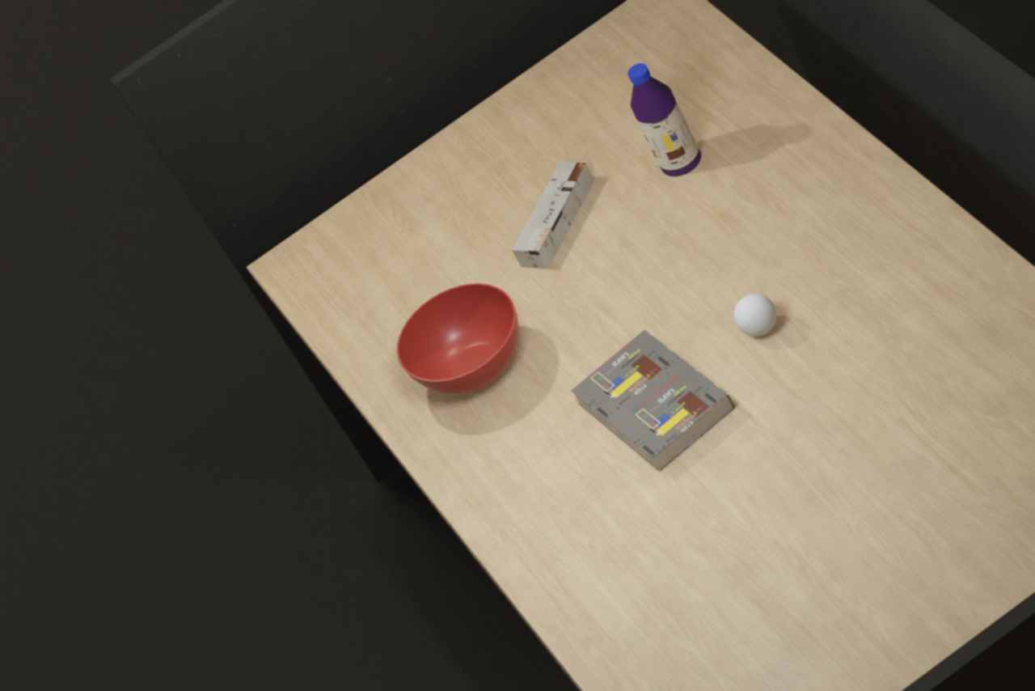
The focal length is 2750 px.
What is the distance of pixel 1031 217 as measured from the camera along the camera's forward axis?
3.971m

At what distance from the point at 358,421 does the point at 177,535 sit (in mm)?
431

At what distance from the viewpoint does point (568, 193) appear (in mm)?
3978

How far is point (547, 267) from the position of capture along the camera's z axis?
3.944 meters

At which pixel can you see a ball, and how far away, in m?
(755, 315), 3.655 m

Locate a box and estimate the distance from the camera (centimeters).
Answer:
(553, 215), 395.9 centimeters

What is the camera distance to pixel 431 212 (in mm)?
4129

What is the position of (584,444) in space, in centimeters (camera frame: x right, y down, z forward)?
(8.9, 13.3, 368.6)

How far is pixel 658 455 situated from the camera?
3588mm

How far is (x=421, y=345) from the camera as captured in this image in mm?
3885

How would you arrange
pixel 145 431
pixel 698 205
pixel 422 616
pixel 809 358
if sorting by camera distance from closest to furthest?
pixel 809 358, pixel 698 205, pixel 422 616, pixel 145 431

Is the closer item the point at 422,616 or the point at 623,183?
the point at 623,183

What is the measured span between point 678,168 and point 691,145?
0.127ft

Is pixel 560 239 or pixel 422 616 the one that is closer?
pixel 560 239

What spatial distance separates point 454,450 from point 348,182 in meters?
0.700

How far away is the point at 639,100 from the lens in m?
3.881

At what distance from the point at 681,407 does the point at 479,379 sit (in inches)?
12.19

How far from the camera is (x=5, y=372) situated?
5260 mm

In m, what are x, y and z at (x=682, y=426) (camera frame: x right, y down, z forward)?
(0.215, 0.106, 3.598)
